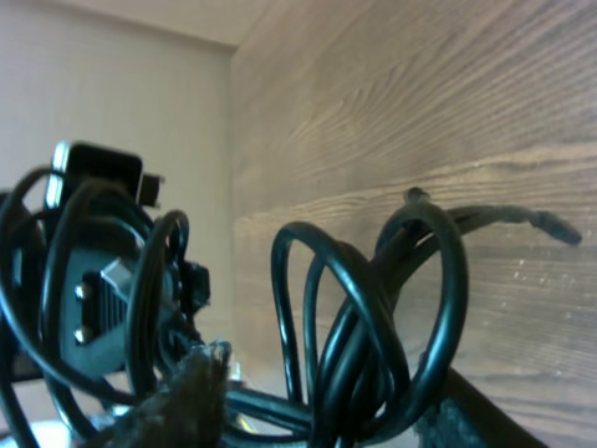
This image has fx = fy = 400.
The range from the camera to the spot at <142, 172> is 25.6 centimetres.
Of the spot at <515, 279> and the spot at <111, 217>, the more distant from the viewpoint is the spot at <515, 279>.
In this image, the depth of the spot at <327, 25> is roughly 54.9 centimetres.
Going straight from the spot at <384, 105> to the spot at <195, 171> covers 57.7 centimetres.
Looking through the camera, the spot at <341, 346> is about 9.6 centimetres away.
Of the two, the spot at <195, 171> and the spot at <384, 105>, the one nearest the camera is the spot at <384, 105>.
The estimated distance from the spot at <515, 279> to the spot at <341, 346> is 25.6 centimetres.
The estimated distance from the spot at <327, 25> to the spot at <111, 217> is 46.3 centimetres.
